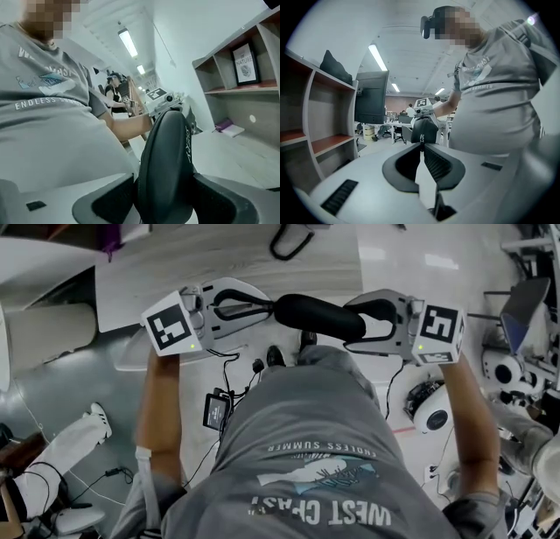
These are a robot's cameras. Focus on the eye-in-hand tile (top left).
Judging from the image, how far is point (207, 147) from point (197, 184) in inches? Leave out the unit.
28.3
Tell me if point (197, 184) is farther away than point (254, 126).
nope
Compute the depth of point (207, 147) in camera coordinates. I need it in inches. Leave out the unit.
25.1
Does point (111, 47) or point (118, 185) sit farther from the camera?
point (111, 47)
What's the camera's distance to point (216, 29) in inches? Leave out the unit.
18.7
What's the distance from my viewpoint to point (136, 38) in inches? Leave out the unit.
102.7
